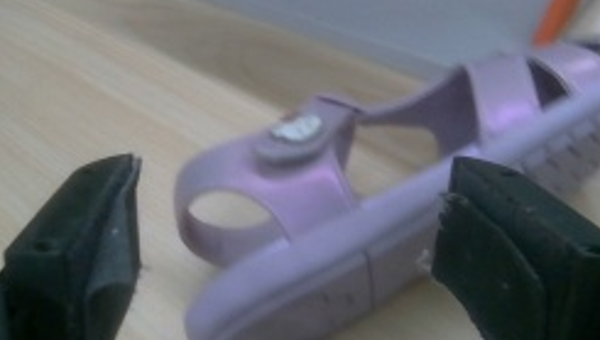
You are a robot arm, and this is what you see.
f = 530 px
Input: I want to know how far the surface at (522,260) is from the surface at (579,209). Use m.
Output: 0.149m.
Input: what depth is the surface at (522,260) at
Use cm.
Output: 8.0cm.
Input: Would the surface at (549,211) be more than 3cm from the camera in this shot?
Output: Yes.
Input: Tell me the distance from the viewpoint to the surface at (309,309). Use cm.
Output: 15.1cm.
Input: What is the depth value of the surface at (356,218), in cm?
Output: 14.5cm.
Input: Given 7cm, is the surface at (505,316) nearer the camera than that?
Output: No.
